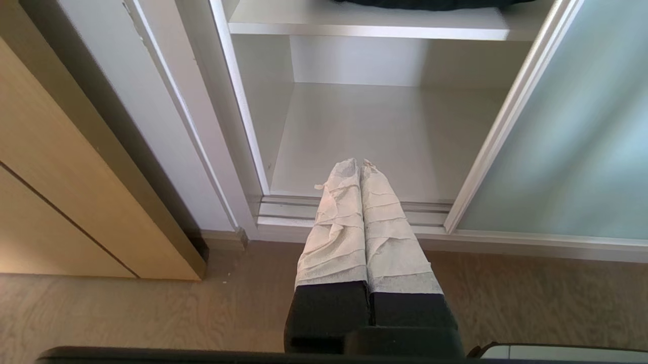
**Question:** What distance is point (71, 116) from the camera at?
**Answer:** 393 millimetres.

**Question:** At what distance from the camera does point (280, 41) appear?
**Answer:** 951 millimetres.

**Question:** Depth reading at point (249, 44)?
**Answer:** 652 millimetres.

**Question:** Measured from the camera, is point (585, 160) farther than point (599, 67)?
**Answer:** Yes.

